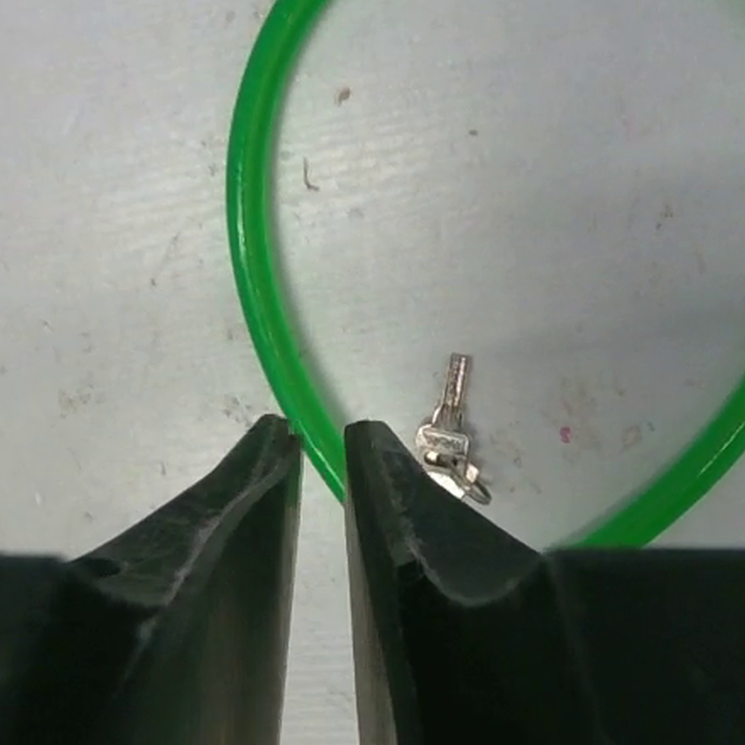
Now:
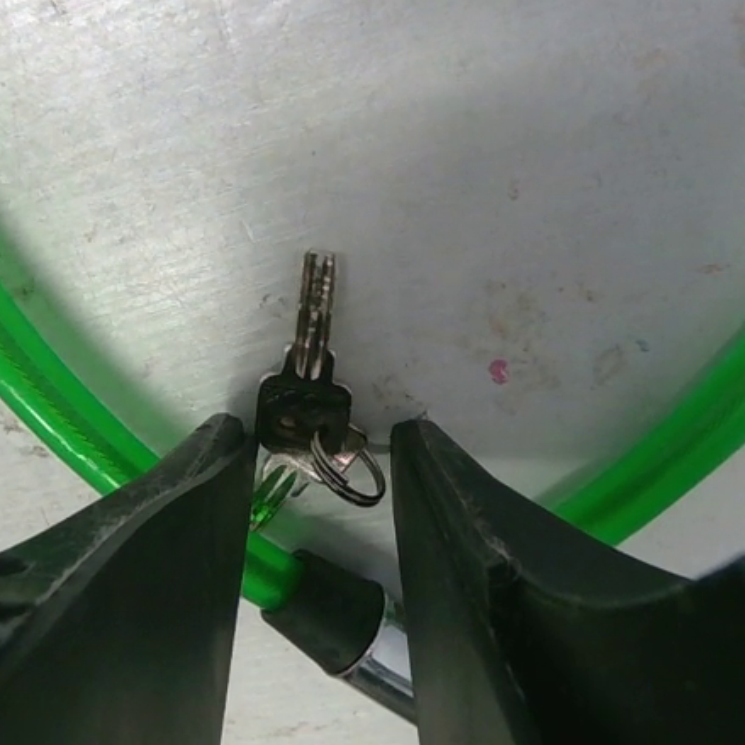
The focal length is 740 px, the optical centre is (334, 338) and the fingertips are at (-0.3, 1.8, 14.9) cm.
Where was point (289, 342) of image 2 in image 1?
[443, 403]
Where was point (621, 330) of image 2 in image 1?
[639, 415]
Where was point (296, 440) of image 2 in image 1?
[439, 468]
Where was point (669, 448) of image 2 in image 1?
[666, 490]
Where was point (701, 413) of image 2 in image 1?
[684, 468]
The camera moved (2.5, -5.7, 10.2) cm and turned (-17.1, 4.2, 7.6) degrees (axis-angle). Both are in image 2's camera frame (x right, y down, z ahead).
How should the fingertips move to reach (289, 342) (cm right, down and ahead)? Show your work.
Same point in image 1: (443, 403)
Lens distortion: small
With the camera's turn undone = (443, 403) rotated by (17.1, -4.2, -7.6) degrees = (382, 169)
Shift in y = 169 - 342 = -173 px
Pixels from centre = 169 - 338 = -169 px
Depth = (focal length * move down - pixels from centre * move ahead) / shift = (740 * (-5.7) - (-169) * 10.2) / (-173) = (-4218 - (-1723.8)) / (-173) = -2494.2 / (-173) = 14.4 cm
Right of the camera = (x - centre x) * depth / focal length = (289 - 334) * 14.4 / 740 = -0.9 cm
Down from the camera = (y - centre y) * depth / focal length = (342 - 338) * 14.4 / 740 = 0.1 cm
Offset = (right, down, depth) - fingertips = (-0.9, 0.1, 14.4) - (-0.3, 1.8, 14.9) = (-0.6, -1.7, -0.5) cm
Is that point where the fingertips would close? maybe
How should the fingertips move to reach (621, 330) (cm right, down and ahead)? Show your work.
Same point in image 1: (639, 415)
Lens distortion: small
With the camera's turn undone = (639, 415) rotated by (17.1, -4.2, -7.6) degrees = (576, 156)
Shift in y = 156 - 330 = -174 px
Pixels from centre = 156 - 338 = -182 px
Depth = (focal length * move down - pixels from centre * move ahead) / shift = (740 * (-5.7) - (-182) * 10.2) / (-174) = (-4218 - (-1856.4)) / (-174) = -2361.6 / (-174) = 13.6 cm
Right of the camera = (x - centre x) * depth / focal length = (621 - 334) * 13.6 / 740 = 5.3 cm
Down from the camera = (y - centre y) * depth / focal length = (330 - 338) * 13.6 / 740 = -0.1 cm
Offset = (right, down, depth) - fingertips = (5.3, -0.1, 13.6) - (-0.3, 1.8, 14.9) = (5.6, -1.9, -1.3) cm
Is that point where the fingertips would close? no
